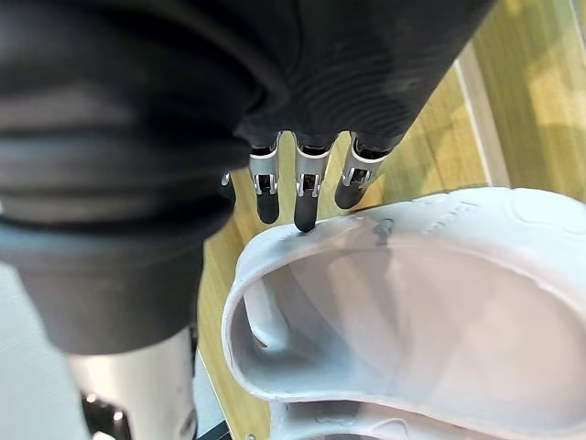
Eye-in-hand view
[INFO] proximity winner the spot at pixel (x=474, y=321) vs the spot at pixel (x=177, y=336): The spot at pixel (x=177, y=336).
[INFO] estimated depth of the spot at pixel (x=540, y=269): 0.102 m.
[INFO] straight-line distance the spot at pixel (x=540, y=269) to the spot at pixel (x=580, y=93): 0.156 m.
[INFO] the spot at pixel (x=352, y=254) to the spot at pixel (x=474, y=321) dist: 0.063 m.
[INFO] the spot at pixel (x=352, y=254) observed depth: 0.151 m.
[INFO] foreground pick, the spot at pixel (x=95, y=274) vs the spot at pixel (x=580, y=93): The spot at pixel (x=95, y=274).
